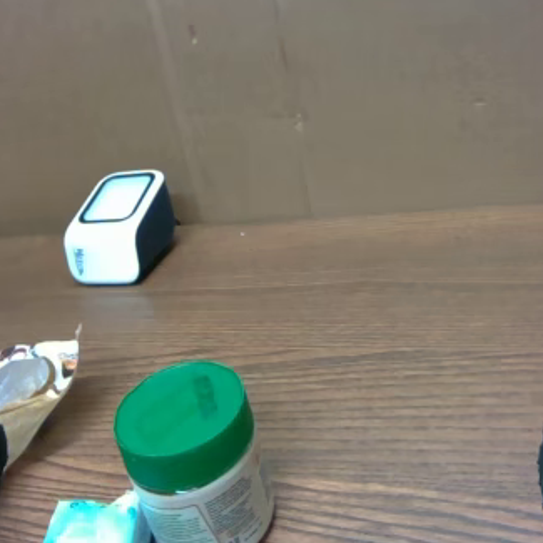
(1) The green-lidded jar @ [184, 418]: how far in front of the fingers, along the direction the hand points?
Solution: 12.6 centimeters
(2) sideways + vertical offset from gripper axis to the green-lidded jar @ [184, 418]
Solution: 4.7 centimeters to the left; 11.0 centimeters down
